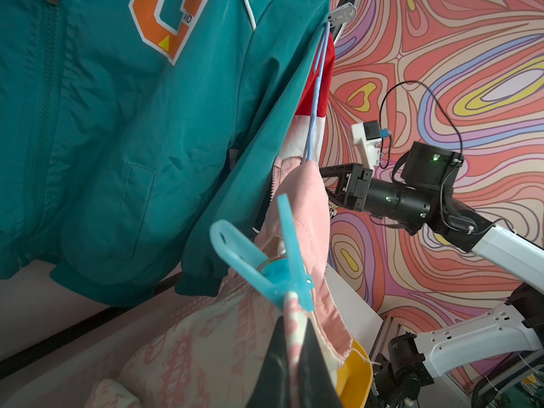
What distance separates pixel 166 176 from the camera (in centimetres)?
24.6

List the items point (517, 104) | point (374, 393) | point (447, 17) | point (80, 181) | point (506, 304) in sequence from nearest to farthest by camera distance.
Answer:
1. point (80, 181)
2. point (506, 304)
3. point (374, 393)
4. point (517, 104)
5. point (447, 17)

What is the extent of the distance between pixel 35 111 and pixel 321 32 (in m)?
0.27

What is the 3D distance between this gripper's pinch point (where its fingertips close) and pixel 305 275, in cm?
2.1

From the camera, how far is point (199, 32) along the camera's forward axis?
0.21 m

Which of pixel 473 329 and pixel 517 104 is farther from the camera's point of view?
pixel 517 104

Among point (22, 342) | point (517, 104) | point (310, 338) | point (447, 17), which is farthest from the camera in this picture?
point (447, 17)

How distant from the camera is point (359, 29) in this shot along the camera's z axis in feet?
2.58

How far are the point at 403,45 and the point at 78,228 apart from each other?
92.2 cm

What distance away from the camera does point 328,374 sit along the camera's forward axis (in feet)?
0.21

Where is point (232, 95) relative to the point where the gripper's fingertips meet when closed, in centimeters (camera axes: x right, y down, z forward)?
(-4.9, -15.8, 15.1)

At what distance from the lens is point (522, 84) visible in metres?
0.54

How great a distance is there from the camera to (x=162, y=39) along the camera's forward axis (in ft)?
0.70

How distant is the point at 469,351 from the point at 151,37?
652 millimetres

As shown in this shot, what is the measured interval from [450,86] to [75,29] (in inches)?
32.90

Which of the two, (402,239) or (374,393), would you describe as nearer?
(374,393)

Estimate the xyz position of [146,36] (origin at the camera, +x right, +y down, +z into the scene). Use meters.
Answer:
(-0.111, -0.140, 0.211)

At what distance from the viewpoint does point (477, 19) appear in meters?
0.58

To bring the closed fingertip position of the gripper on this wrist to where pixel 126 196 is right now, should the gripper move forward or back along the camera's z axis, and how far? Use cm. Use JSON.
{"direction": "forward", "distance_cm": 14.9}

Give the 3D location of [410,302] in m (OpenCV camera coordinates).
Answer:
(0.470, 0.312, 0.737)

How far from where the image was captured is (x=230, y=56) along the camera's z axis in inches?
9.00

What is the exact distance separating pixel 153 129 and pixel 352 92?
783mm

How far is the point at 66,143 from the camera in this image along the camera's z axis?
0.24 m

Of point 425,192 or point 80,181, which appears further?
point 425,192

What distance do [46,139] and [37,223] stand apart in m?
0.09

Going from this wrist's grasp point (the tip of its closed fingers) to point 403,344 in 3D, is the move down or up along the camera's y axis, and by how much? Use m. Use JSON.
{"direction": "down", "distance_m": 0.234}

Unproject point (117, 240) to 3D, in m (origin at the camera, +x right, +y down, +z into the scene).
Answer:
(-0.167, 0.037, 0.263)
